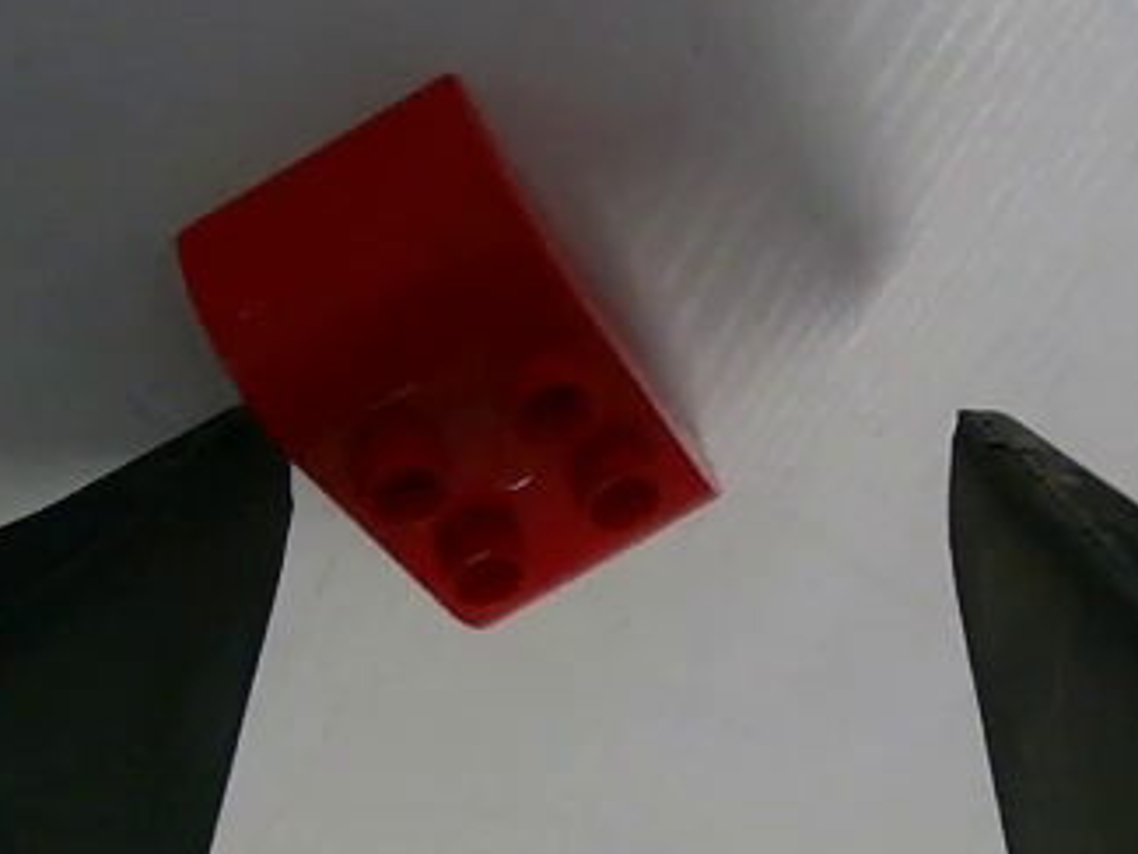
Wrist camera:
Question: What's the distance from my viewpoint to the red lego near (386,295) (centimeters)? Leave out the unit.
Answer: 12.7

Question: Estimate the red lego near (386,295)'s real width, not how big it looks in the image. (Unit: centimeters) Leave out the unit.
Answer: 3.2

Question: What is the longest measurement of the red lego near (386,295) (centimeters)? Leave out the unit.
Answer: 5.2

